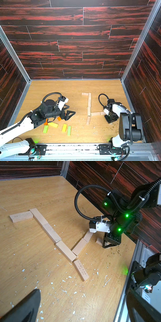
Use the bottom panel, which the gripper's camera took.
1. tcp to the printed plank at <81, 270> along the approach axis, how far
about 19.1cm
